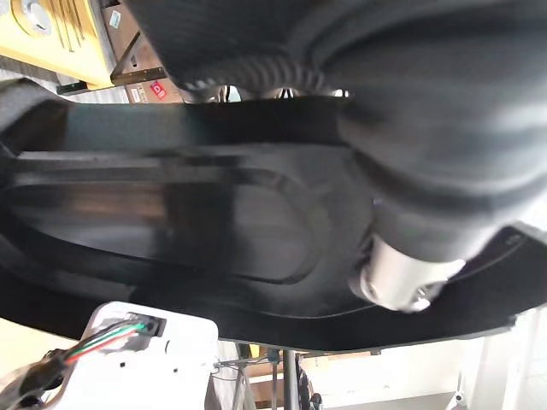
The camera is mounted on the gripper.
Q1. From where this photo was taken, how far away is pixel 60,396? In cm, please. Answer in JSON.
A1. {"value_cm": 10.8}

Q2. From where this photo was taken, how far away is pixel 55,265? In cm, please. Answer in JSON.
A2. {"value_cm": 14.2}

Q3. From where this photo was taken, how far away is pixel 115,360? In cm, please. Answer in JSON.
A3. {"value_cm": 12.2}

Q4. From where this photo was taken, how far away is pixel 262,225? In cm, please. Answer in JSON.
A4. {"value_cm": 11.0}

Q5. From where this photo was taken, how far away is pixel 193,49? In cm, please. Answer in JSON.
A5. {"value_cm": 6.3}

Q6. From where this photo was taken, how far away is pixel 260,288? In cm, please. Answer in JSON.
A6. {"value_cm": 14.0}

